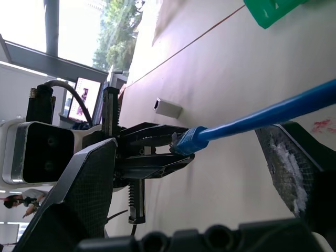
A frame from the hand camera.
Q1. What distance is the white coupler at (168, 109) from the camera at, in millimeters? Roughly is fine. Digits only.
A1. 299

Q2. What's the overall length of the white coupler at (168, 109), in millimeters? Roughly is fine. Digits only.
A2. 40

